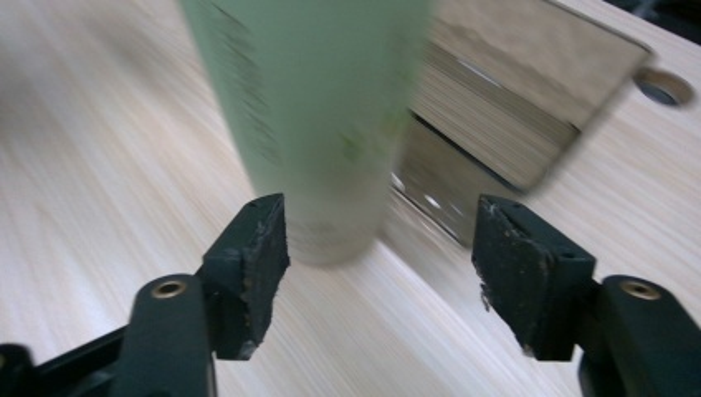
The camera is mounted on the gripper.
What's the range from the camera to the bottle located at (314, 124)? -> 12.5 centimeters
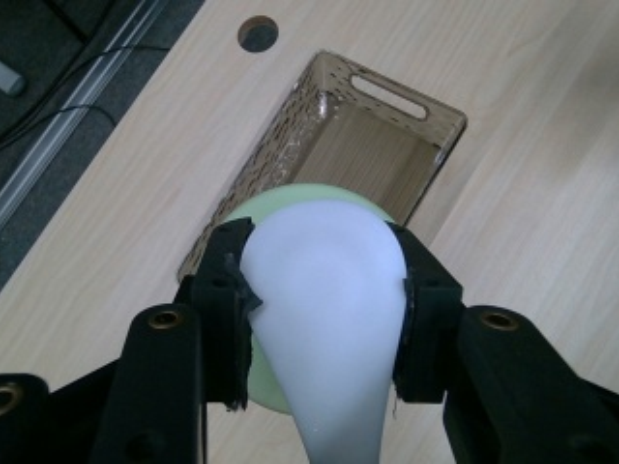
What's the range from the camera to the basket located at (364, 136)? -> 46.3 centimeters
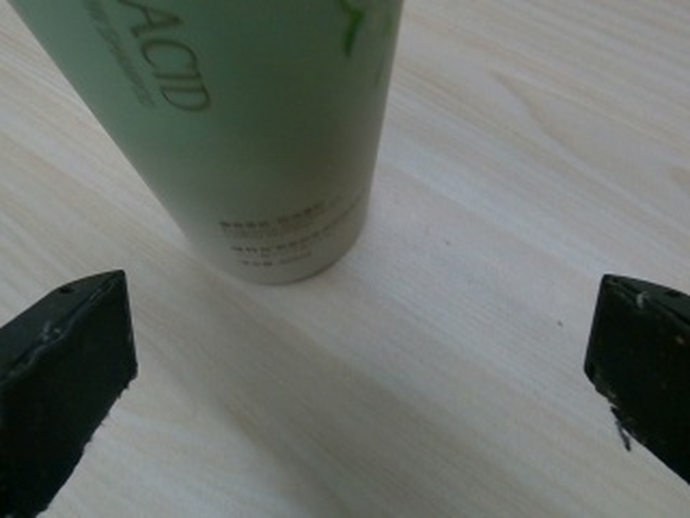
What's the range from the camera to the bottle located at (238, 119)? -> 9.2 centimeters
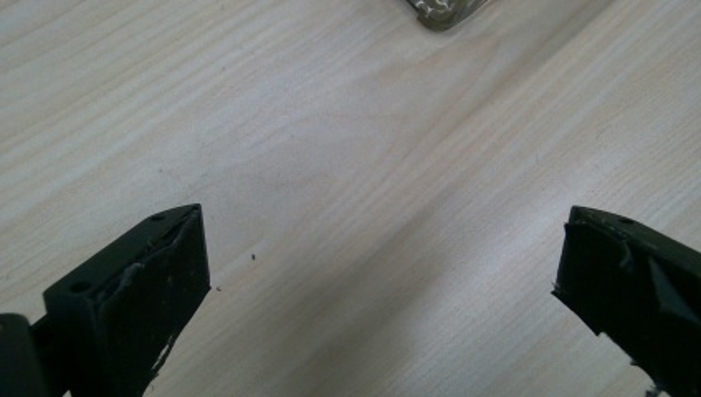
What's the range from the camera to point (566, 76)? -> 15.0 centimeters
